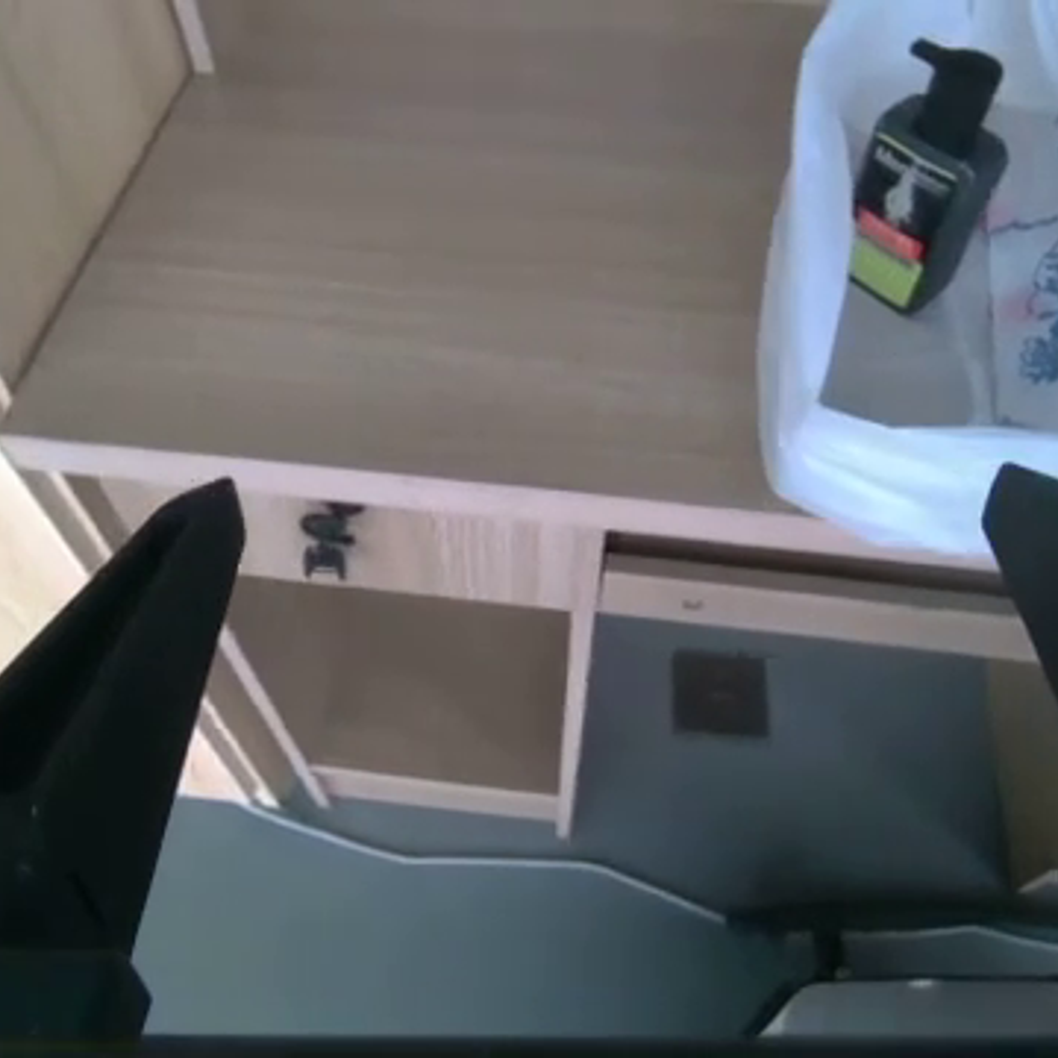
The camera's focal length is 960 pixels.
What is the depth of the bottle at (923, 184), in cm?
47.5
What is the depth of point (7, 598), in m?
0.67
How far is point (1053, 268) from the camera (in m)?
0.53
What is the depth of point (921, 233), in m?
0.49
